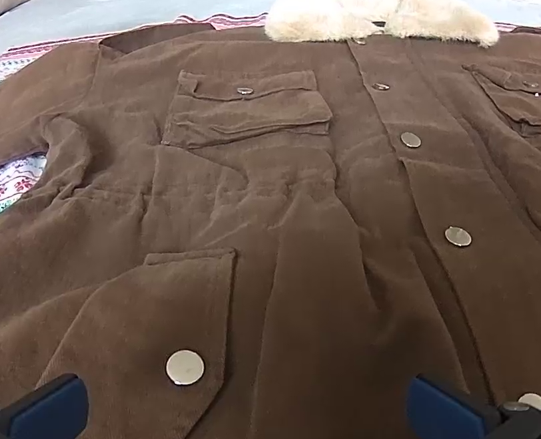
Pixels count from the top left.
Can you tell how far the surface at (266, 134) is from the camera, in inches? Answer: 12.7
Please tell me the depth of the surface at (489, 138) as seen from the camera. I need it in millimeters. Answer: 299
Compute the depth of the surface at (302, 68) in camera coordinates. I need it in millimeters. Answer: 420
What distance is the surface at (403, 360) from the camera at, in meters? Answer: 0.168
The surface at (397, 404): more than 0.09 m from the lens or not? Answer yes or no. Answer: yes
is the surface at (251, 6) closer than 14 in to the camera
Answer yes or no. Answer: no
